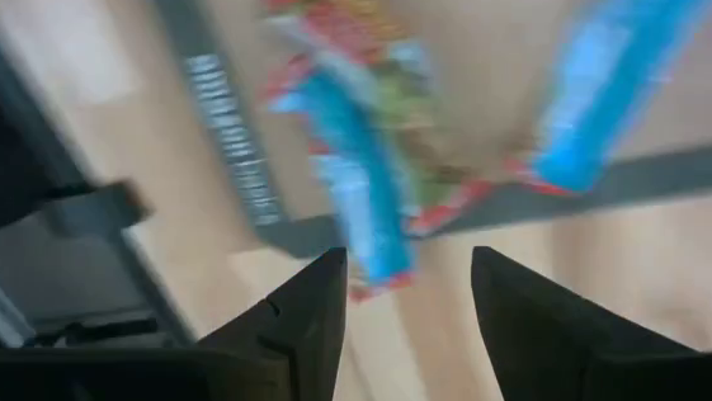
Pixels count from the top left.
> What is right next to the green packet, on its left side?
A blue packet
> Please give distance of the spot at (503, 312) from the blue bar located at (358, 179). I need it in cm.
11.6
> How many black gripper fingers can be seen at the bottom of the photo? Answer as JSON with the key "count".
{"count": 2}
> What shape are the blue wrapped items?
They are long and narrow, like bars or sticks.
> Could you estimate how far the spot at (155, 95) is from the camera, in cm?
20.8
